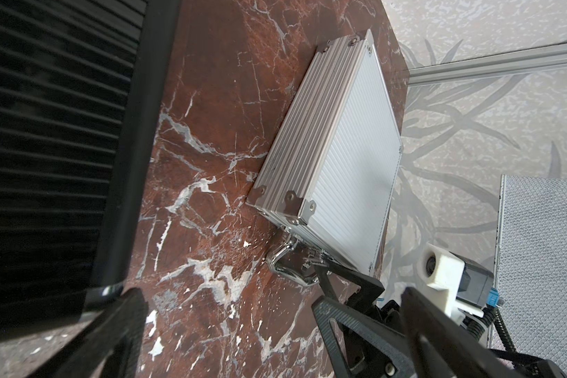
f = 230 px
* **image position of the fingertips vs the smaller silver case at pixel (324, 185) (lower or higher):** lower
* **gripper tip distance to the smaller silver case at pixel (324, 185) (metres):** 0.119
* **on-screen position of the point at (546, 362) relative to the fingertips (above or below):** below
